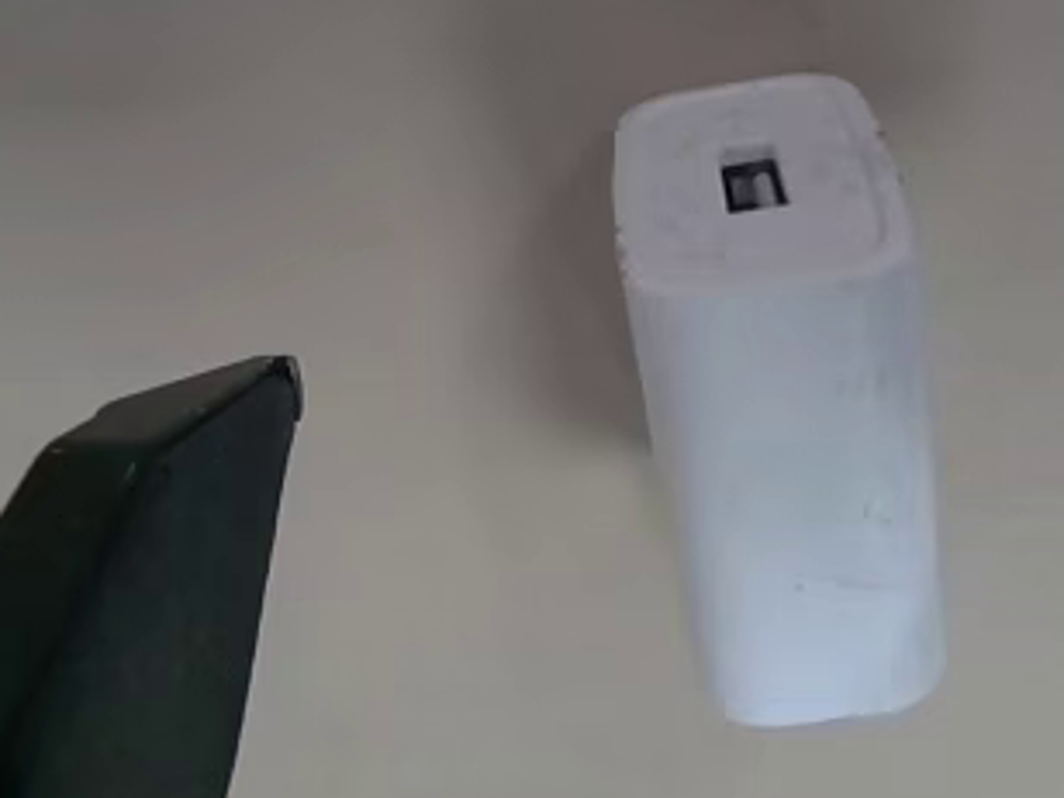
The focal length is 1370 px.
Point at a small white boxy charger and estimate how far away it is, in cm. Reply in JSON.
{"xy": [779, 388], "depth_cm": 10.0}
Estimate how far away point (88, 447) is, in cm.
7.7
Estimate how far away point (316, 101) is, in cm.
11.9
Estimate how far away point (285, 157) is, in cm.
12.2
